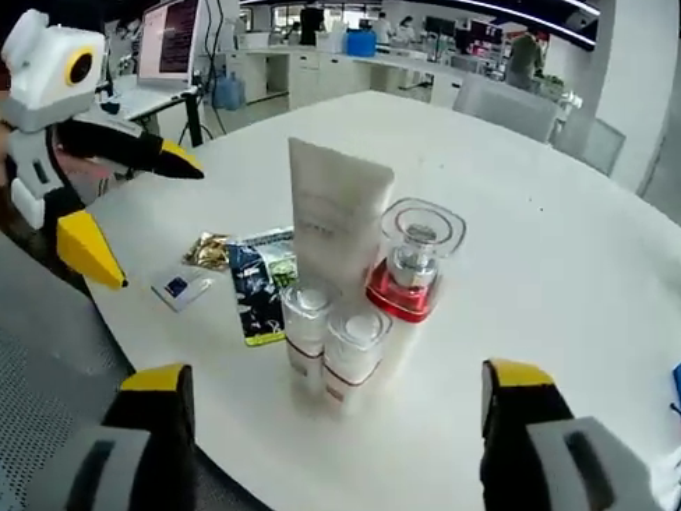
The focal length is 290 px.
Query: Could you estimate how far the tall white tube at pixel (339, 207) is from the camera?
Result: ~145 millimeters
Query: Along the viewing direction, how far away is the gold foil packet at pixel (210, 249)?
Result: ~345 millimeters
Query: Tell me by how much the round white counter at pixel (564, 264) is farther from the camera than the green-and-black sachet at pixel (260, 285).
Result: ~48 millimeters
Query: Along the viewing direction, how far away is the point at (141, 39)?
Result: ~533 millimeters
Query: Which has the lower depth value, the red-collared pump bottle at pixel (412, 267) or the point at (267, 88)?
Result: the red-collared pump bottle at pixel (412, 267)
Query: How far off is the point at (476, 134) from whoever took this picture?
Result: ~761 millimeters
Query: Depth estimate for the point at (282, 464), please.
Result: ~179 millimeters
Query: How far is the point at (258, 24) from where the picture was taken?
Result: ~4159 millimeters
